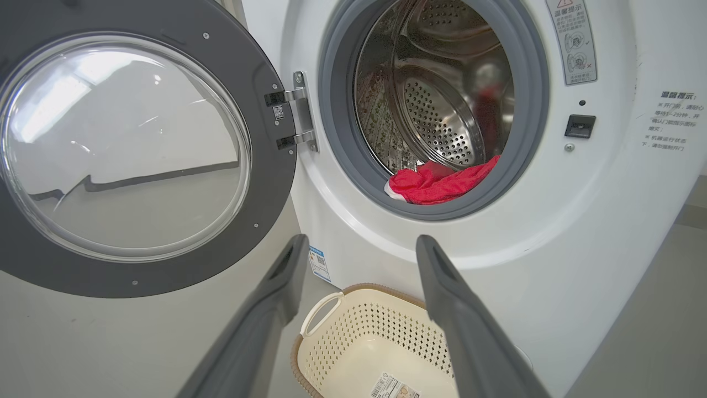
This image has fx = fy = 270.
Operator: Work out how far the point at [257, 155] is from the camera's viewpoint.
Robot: 18.3 in
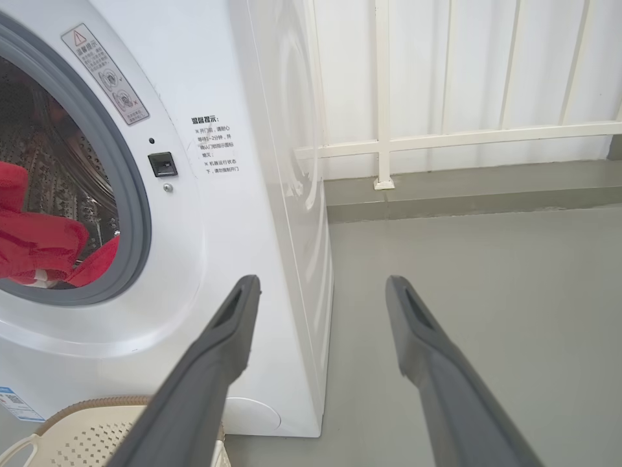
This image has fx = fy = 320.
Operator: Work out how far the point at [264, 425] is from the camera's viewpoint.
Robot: 19.0 in
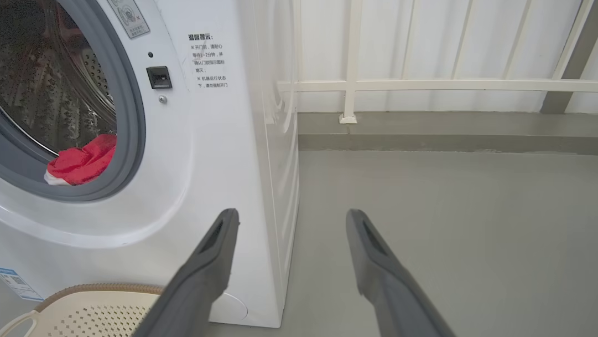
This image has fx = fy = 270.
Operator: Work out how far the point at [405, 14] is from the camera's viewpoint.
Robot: 44.6 in
